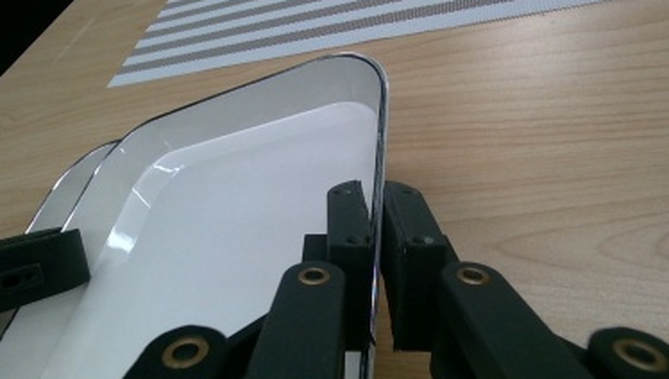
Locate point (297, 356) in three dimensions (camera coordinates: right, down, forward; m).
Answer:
(-0.005, 0.022, 0.051)

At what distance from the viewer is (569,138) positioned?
150 millimetres

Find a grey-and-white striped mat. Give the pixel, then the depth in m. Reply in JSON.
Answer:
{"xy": [364, 13], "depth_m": 0.248}

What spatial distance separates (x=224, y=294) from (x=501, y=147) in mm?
121

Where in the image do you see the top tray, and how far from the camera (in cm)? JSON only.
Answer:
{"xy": [231, 227], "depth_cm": 16.0}

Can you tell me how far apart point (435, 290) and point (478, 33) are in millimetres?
174

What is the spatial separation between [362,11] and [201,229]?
17.3 centimetres

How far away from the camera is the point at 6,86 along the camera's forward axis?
0.37 m

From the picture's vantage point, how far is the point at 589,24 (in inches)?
7.15

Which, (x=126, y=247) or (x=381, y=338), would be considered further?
(x=126, y=247)

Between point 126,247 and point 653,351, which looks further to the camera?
point 126,247

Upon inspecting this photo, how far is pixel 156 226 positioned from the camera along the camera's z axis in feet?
0.59

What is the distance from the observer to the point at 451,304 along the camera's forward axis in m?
0.06

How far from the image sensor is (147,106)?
0.872 ft

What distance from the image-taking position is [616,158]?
0.457ft

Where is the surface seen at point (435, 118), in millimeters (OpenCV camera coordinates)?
(46, -32, 177)

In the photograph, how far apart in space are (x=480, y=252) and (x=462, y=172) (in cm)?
3.6

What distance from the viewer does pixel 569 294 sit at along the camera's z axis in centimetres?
11.9

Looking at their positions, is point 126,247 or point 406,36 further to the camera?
point 406,36
